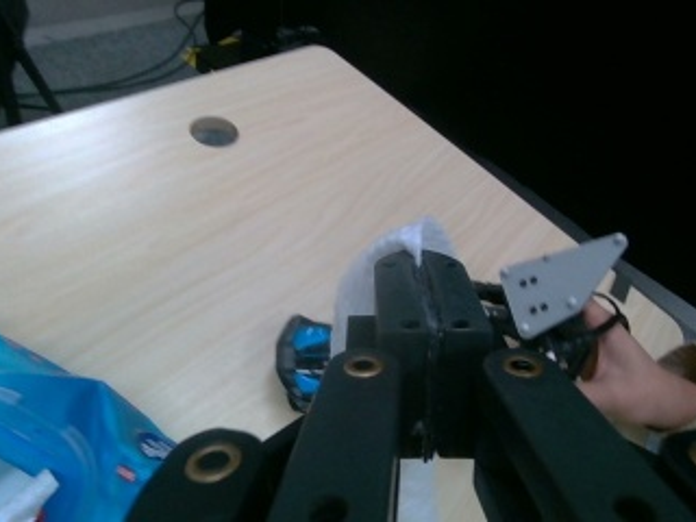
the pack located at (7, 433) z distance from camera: 23.9cm
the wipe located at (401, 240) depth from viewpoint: 13.1cm
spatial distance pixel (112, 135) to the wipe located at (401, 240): 42.5cm
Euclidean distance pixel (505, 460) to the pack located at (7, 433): 26.1cm
